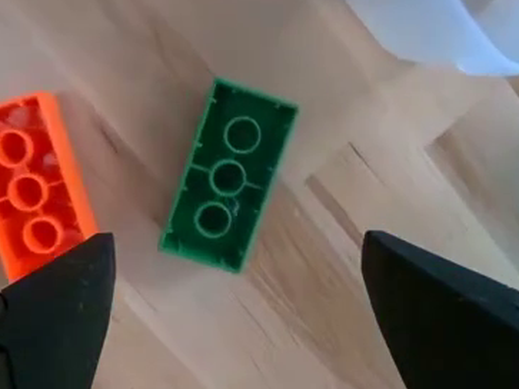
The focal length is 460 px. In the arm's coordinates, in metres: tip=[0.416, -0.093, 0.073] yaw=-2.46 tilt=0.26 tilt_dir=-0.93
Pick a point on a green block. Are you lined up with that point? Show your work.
Green block: at (229, 176)
Going straight down, the gripper lands at: (226, 207)
Error right in the image ≈ 0.000 m
Error up in the image ≈ 0.011 m
Image right, in the arm's axes = (cos(yaw), sin(yaw)) = (cos(-2.46), sin(-2.46)) = (-0.777, -0.630)
Image up, in the arm's axes = (-sin(yaw), cos(yaw)) = (0.630, -0.777)
Move = error right × image right + error up × image up = 0.000 × (-0.777, -0.630) + 0.011 × (0.630, -0.777) = (0.007, -0.009) m
New position = tip + move = (0.416, -0.093) + (0.007, -0.009) = (0.423, -0.102) m
Distance to move = √(0.007² + (-0.009)²) = 0.011 m
Lined up (within 0.02 m)? 0.011 < 0.02, so yes
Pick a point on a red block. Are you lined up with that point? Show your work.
Red block: at (25, 192)
Going straight down, the gripper lands at: (226, 207)
Error right in the image ≈ -0.072 m
Error up in the image ≈ 0.006 m
Image right, in the arm's axes = (cos(yaw), sin(yaw)) = (cos(-2.46), sin(-2.46)) = (-0.777, -0.630)
Image up, in the arm's axes = (-sin(yaw), cos(yaw)) = (0.630, -0.777)
Move = error right × image right + error up × image up = -0.072 × (-0.777, -0.630) + 0.006 × (0.630, -0.777) = (0.060, 0.041) m
New position = tip + move = (0.416, -0.093) + (0.060, 0.041) = (0.476, -0.052) m
Distance to move = √(0.060² + 0.041²) = 0.073 m
Lined up (within 0.02 m)? 0.073 ≥ 0.02, so no
